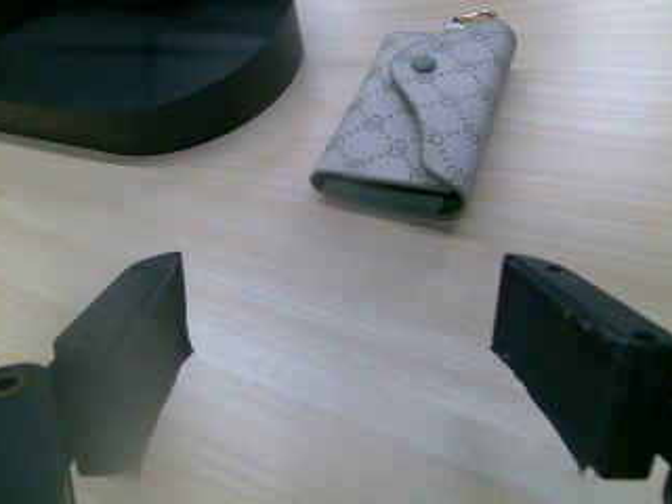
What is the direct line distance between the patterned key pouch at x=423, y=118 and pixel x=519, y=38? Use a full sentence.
The distance from the patterned key pouch at x=423, y=118 to pixel x=519, y=38 is 11 cm.
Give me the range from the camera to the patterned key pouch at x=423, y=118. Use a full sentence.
The image puts the patterned key pouch at x=423, y=118 at a depth of 18 cm.
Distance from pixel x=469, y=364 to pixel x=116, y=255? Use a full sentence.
The actual distance between pixel x=116, y=255 and pixel x=469, y=364 is close to 15 cm.
